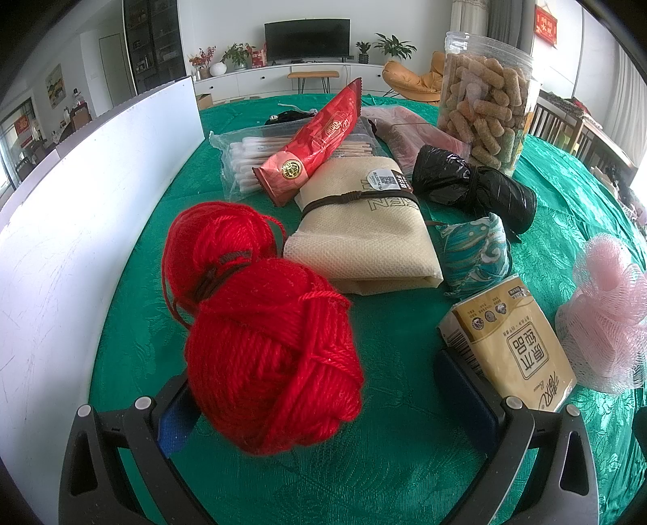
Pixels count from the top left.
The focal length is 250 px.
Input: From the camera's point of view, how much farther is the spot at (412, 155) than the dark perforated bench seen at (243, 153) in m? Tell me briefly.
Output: The camera can't see the dark perforated bench from here.
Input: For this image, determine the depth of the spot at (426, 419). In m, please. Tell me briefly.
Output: The camera is separated from the spot at (426, 419) by 0.090m.
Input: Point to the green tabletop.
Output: (384, 465)
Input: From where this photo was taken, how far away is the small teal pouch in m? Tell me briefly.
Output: From the viewpoint of this photo, the small teal pouch is 0.108m away.
